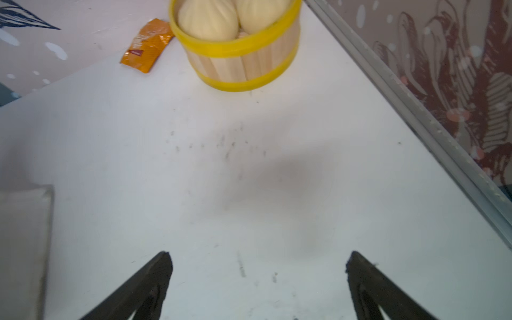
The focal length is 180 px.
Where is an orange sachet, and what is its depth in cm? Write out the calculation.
Pixel: (147, 46)
Edge pixels: (132, 67), (165, 21)
Size in pixels = √((165 - 132)² + (67 - 21)²) = 57 px
Physical size ≈ 9.8 cm
Depth = focal length · physical size / size in pixels = 180 · 9.8 / 57 = 30.9 cm
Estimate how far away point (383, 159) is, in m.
0.188
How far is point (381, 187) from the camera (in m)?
0.180
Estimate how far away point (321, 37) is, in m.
0.253
